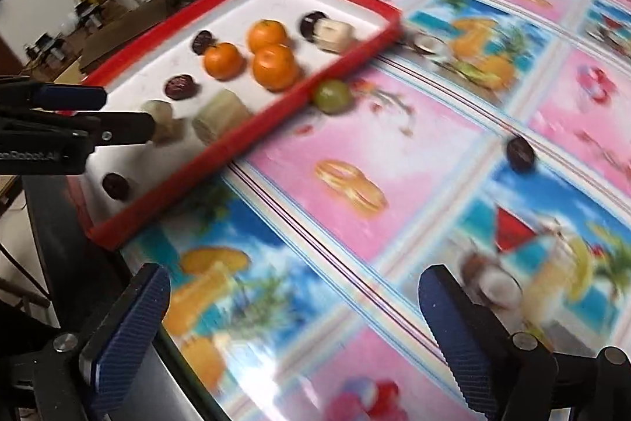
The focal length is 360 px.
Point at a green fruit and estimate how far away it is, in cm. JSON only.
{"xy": [333, 96], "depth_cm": 25.0}
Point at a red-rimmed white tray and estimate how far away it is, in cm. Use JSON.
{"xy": [225, 143], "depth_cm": 23.3}
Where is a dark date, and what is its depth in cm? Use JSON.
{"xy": [521, 153], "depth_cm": 19.1}
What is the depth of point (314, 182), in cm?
23.3
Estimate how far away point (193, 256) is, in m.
0.221
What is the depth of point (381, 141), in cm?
23.9
